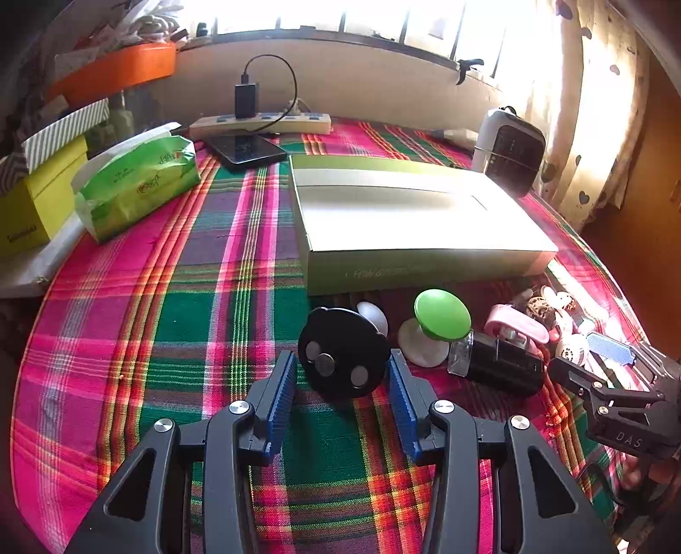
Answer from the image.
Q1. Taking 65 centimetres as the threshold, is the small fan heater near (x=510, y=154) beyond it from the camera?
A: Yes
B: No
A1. B

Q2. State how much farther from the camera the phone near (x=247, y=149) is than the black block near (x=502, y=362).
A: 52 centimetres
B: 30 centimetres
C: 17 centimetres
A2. C

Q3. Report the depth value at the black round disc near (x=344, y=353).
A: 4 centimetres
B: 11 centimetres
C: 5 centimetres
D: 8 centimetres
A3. B

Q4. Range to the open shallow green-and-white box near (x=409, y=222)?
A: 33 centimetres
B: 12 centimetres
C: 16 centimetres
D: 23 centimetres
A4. D

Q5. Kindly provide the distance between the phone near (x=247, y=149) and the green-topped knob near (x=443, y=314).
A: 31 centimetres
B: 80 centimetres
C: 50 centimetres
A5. A

